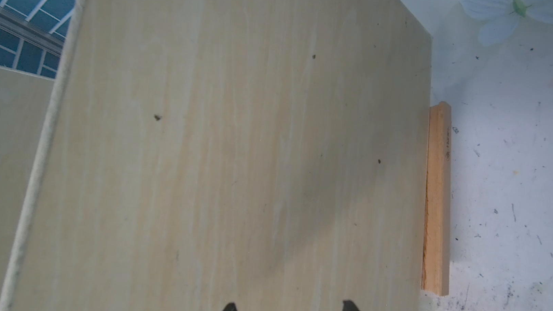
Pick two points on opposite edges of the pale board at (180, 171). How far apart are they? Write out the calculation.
Real span ~ 29.4 cm
Opposite edges: (45, 170), (425, 175)
Span in the image = sqrt((425 - 45)**2 + (175 - 170)**2) = 380 px
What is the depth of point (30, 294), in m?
0.084
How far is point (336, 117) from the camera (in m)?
0.176
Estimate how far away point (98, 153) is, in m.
0.095
